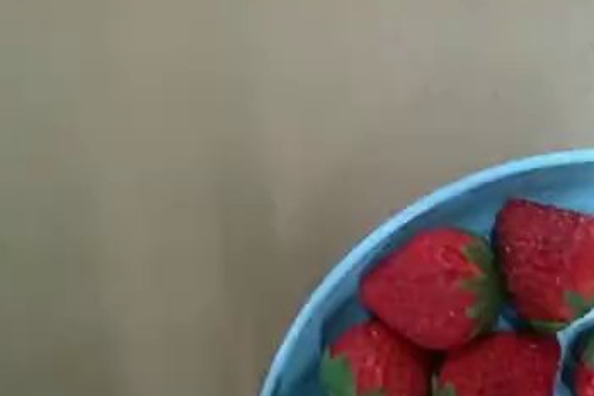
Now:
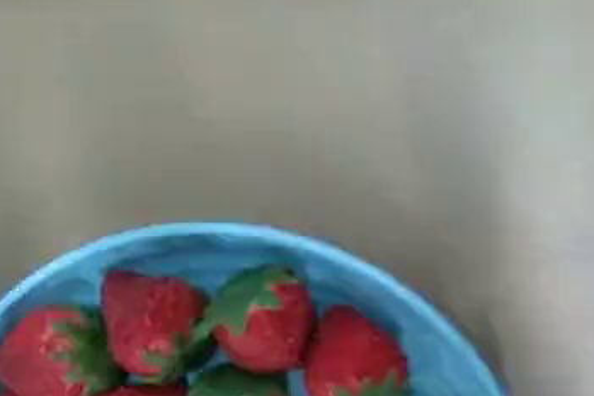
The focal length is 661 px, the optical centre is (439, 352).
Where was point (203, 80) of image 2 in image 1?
out of view
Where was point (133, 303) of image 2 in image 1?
[551, 236]
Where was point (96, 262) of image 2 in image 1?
[507, 185]
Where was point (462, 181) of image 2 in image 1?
out of view
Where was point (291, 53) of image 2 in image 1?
out of view
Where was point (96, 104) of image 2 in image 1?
[505, 12]
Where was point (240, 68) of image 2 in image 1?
out of view
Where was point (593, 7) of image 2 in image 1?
out of view
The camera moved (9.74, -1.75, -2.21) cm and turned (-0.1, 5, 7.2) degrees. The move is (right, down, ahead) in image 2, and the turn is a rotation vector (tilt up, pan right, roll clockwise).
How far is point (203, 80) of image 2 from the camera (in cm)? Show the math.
Match in image 1: out of view, so can't triangulate
Depth ≈ 20.1 cm
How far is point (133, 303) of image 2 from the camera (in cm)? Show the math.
Match in image 1: (551, 236)
Lens distortion: small
With the camera's turn undone = (551, 236) rotated by (0.1, -5, -7.2) degrees = (477, 227)
Disparity in x = 477 - 133 = 344 px
Pixels from centre = 477 - 439 = 38 px
Depth = (focal length × move right - pixels from centre × move ahead) / disparity = (661 × 9.74 - 38 × (-2.21)) / 344 = (6438.14 - (-83.98)) / 344 = 6522.12 / 344 = 19.0 cm
